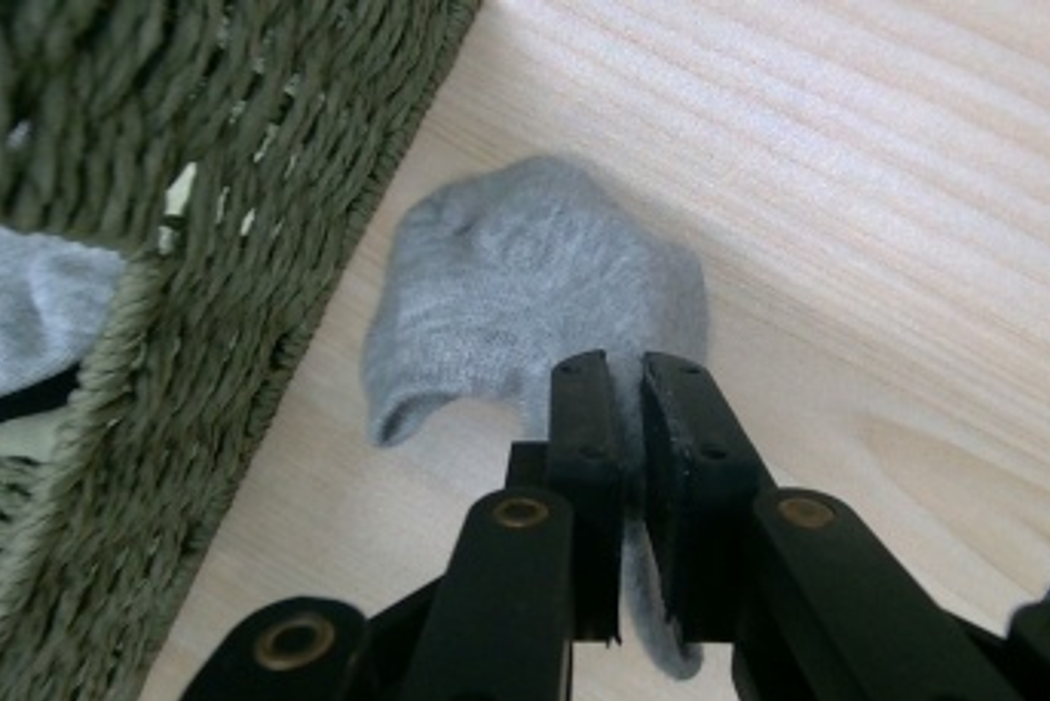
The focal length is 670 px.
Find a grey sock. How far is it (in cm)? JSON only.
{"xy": [531, 280], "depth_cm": 14.7}
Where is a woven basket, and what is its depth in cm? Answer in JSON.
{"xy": [267, 90], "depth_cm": 11.0}
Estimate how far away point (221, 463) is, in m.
0.163
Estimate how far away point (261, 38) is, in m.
0.103
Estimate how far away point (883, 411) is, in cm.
16.1
